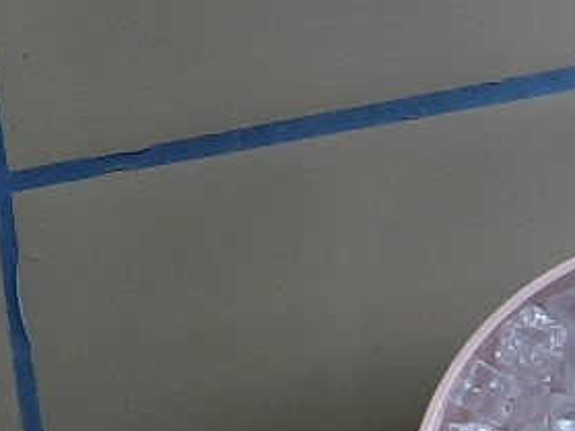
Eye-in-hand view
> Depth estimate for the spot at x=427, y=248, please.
around 0.423m
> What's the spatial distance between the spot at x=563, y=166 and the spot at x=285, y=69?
around 0.128m
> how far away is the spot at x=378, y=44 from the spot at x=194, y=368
around 0.167m
